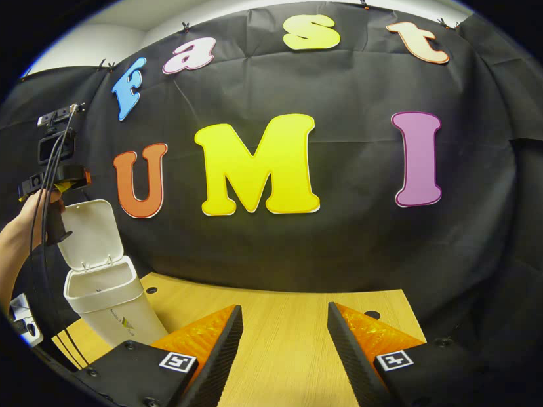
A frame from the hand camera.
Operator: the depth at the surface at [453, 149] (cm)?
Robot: 40.9 centimetres
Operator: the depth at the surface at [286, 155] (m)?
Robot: 0.533 metres
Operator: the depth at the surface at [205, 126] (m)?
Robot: 0.585 metres
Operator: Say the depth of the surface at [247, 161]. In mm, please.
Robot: 562 millimetres
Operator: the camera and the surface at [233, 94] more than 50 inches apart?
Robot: no
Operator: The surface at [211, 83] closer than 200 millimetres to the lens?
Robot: no
